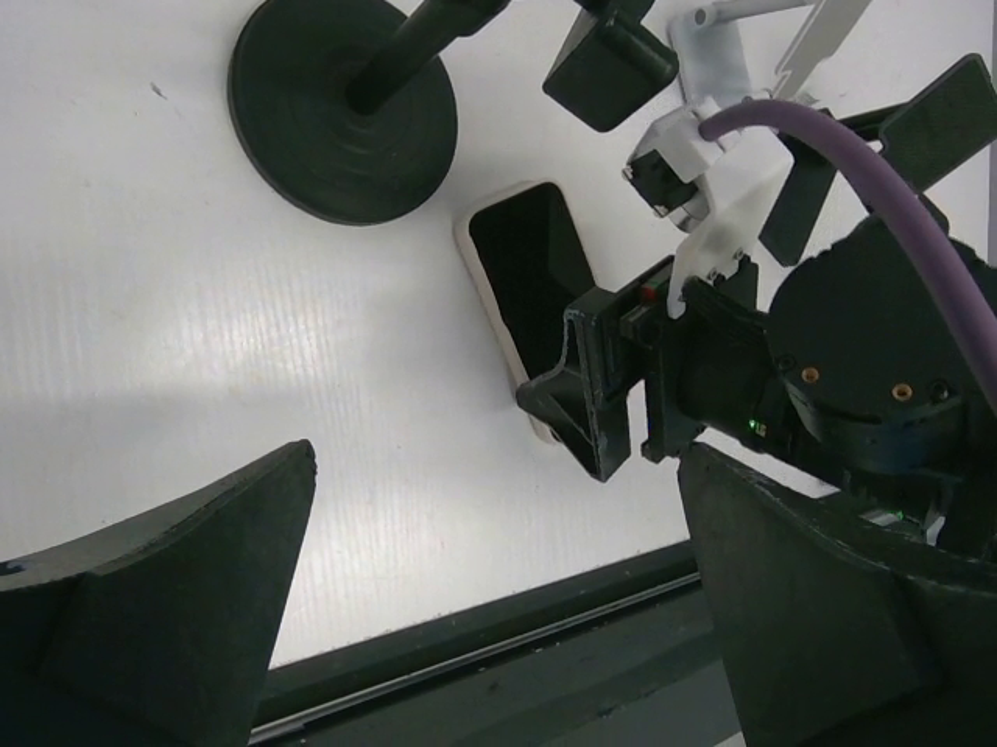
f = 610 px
* **the phone approach-axis distance ahead of gripper:** 20 centimetres
* **the phone left/right of gripper:** Right
